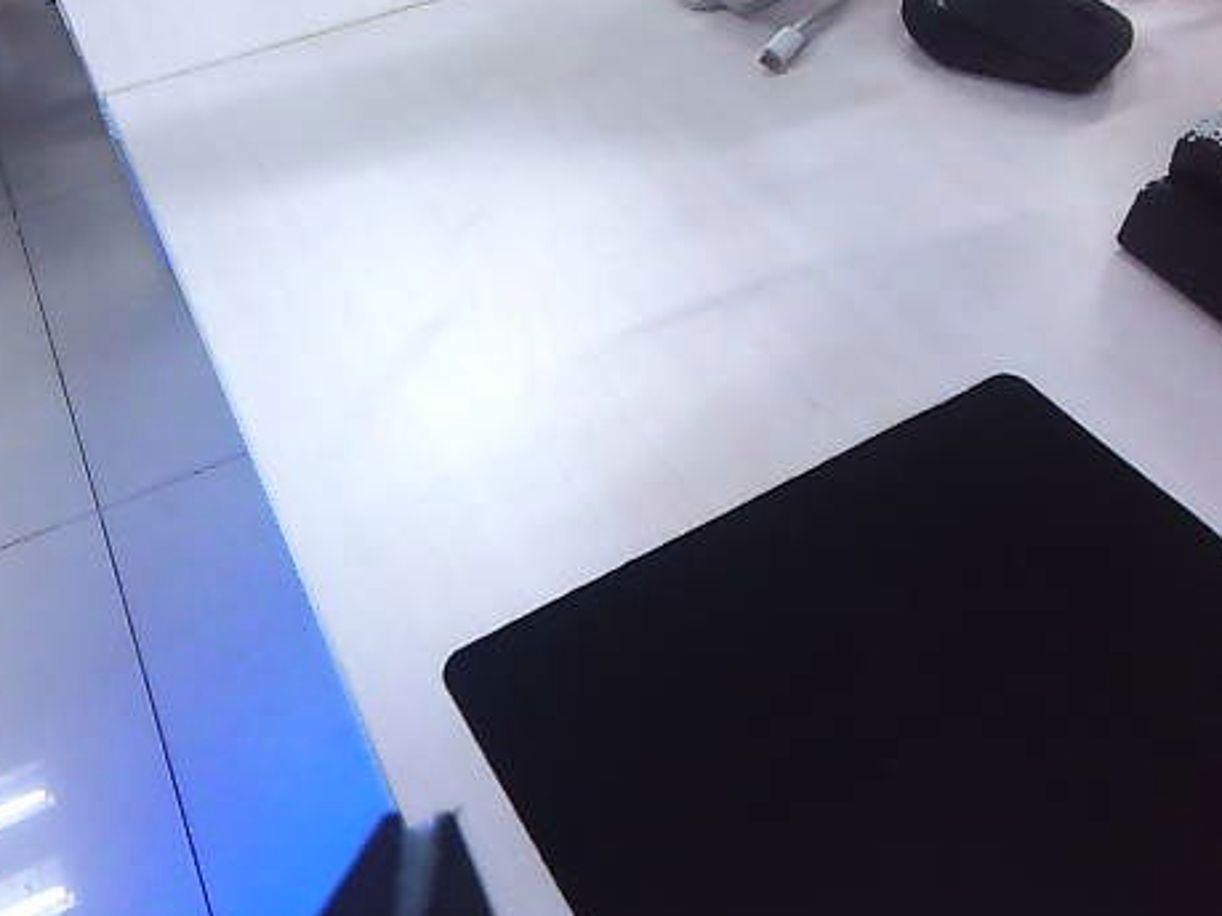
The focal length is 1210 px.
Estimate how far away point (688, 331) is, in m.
0.442
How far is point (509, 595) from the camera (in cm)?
36.7
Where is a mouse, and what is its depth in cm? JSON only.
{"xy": [1018, 25], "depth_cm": 52.3}
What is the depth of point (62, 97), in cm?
200.7
